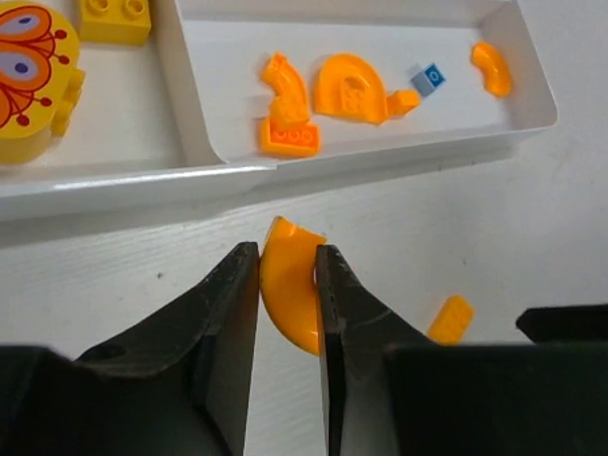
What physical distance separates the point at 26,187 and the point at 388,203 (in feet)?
0.657

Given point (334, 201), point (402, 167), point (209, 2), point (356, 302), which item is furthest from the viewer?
point (402, 167)

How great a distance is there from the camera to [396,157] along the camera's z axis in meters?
0.308

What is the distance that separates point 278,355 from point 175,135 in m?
0.122

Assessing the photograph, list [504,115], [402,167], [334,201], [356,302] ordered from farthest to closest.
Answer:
[504,115], [402,167], [334,201], [356,302]

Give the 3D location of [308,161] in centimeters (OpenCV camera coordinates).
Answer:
(0.2, -3.3, 25.2)

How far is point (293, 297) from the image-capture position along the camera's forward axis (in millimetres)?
150

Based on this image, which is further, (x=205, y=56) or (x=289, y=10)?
(x=289, y=10)

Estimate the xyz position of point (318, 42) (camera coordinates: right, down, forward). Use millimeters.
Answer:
(9, -116, 319)

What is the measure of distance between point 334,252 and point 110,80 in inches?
6.93

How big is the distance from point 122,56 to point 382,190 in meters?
0.165

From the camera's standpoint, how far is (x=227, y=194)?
271mm

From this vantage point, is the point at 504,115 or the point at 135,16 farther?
the point at 504,115

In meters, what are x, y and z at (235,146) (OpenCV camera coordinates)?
(-0.036, -0.043, 0.277)

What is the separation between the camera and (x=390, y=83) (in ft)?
1.114

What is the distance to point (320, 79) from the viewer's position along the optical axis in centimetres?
30.2

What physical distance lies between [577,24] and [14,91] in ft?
1.564

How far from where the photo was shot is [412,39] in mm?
358

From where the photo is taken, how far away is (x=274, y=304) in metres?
0.150

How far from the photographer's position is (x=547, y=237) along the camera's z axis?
38.1 cm

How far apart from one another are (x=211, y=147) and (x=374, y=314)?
0.156m

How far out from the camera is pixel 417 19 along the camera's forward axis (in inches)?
14.16

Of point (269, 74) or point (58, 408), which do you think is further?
point (269, 74)
